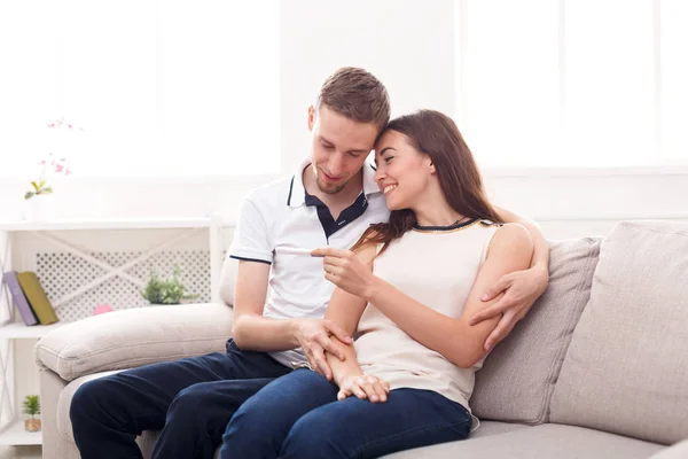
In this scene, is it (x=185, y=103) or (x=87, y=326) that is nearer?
(x=87, y=326)

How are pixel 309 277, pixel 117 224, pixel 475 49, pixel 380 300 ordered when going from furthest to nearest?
pixel 475 49, pixel 117 224, pixel 309 277, pixel 380 300

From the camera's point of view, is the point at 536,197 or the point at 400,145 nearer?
the point at 400,145

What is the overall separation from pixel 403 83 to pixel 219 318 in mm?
1625

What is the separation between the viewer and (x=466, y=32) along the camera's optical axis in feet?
12.6

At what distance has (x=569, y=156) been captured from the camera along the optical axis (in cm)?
389

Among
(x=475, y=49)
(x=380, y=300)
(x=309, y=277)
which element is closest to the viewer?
(x=380, y=300)

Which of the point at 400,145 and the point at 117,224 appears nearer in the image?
the point at 400,145

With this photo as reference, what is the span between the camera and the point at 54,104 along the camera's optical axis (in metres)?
3.79

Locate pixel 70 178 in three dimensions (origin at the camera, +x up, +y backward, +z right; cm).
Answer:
(22, -367, -119)

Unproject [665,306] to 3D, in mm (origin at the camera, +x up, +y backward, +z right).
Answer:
(-148, -1607, 614)

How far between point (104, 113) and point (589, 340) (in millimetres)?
2740

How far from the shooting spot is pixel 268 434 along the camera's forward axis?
1.51 m

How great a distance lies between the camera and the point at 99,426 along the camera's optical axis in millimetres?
1785

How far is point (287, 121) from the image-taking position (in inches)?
141

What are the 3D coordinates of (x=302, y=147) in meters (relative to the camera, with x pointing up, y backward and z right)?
(0.35, -3.59, -0.18)

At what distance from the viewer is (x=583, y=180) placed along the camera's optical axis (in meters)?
3.72

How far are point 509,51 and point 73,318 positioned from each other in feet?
7.48

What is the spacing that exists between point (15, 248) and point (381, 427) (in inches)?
99.0

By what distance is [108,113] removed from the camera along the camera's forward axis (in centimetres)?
381

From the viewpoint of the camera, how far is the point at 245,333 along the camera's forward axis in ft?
6.29

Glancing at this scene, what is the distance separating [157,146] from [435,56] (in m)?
1.30

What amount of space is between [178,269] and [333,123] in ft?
5.68
